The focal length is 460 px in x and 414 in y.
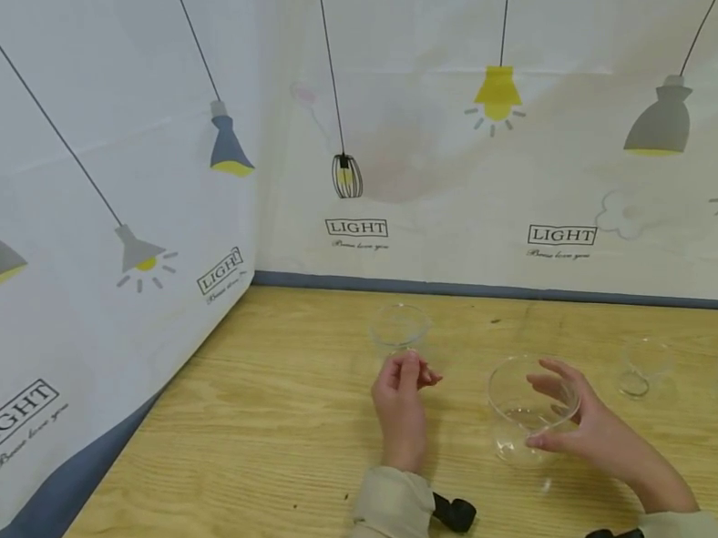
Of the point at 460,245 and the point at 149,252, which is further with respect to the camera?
the point at 460,245

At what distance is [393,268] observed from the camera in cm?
71.0

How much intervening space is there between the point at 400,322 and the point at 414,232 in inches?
5.90

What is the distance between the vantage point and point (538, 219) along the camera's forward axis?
60.2 cm

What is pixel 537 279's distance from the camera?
65.8 centimetres

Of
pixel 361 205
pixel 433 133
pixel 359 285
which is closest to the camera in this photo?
pixel 433 133

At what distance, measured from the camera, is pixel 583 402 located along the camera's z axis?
415 millimetres

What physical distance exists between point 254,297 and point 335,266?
16.8 centimetres

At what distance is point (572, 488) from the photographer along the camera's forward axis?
0.46 metres

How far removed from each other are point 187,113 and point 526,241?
464 millimetres

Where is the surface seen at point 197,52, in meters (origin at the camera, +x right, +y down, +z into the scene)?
(-0.175, -0.265, 0.543)

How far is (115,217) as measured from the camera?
55.3cm

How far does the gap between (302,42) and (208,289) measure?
375mm

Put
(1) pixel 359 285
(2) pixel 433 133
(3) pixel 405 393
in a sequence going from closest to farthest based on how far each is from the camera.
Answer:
(3) pixel 405 393, (2) pixel 433 133, (1) pixel 359 285

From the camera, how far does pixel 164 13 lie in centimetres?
50.8

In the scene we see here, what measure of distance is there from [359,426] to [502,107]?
0.46 metres

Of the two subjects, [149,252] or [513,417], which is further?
[149,252]

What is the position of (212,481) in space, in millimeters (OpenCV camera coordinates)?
(-167, 274, 544)

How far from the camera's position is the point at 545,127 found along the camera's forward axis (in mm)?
516

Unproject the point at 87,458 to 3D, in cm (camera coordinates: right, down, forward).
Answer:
(-32.2, 25.2, 58.4)

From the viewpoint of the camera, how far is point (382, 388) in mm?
496

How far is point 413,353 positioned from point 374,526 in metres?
0.19

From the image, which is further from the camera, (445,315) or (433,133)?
(445,315)
